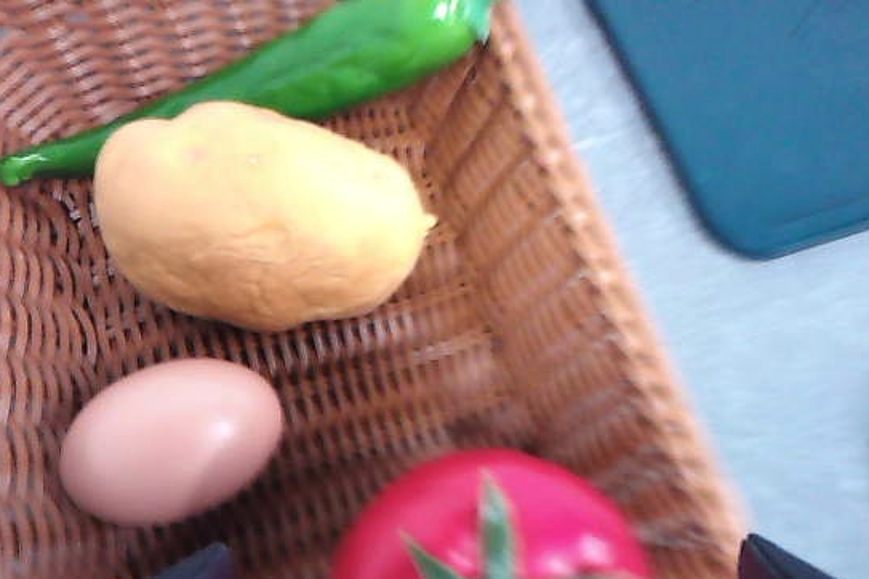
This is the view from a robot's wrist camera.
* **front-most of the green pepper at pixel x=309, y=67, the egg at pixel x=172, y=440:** the egg
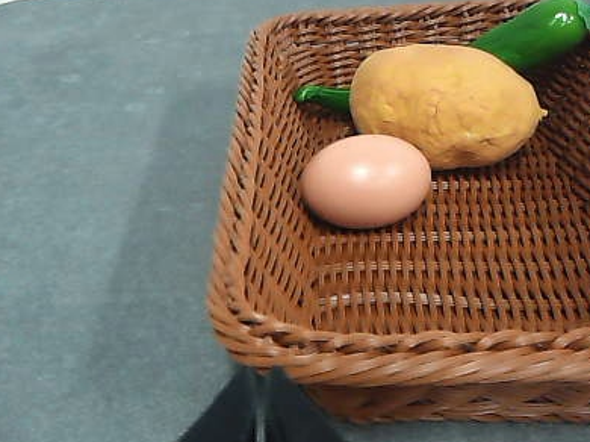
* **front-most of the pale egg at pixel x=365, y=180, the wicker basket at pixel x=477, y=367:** the wicker basket
